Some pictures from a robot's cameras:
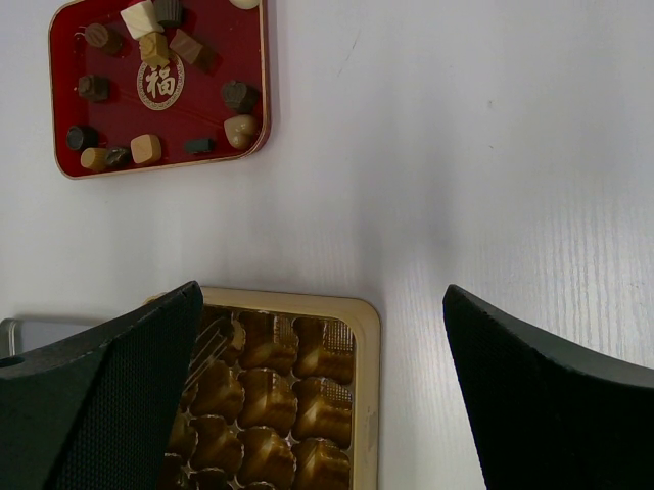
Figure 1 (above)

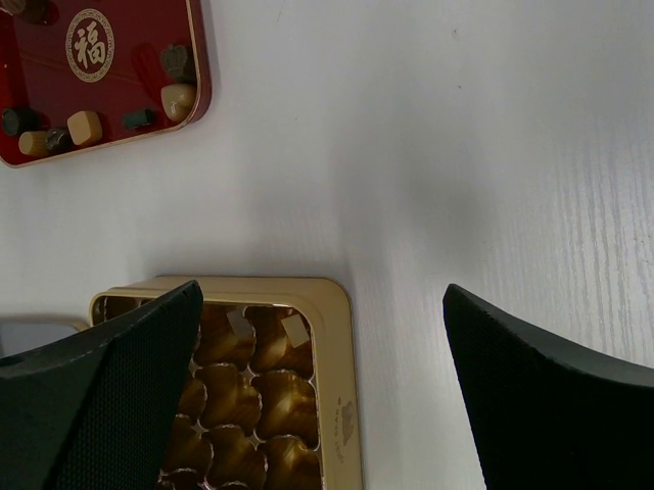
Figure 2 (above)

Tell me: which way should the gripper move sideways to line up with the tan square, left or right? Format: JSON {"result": "left"}
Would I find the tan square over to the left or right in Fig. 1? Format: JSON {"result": "left"}
